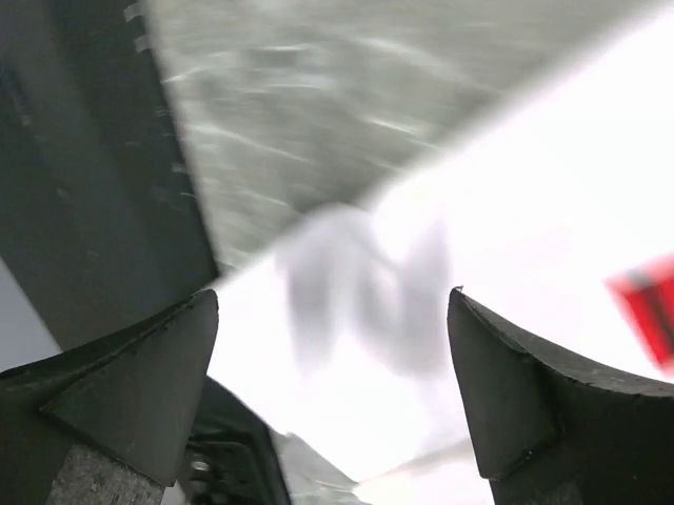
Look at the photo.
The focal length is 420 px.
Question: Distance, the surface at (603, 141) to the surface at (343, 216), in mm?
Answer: 116

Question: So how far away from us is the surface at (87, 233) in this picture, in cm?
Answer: 21.3

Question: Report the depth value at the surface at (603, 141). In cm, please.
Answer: 17.1

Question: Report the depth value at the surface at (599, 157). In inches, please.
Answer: 6.9

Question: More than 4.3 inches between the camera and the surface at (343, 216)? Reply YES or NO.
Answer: YES

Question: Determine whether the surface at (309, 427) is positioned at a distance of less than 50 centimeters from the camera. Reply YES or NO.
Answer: YES

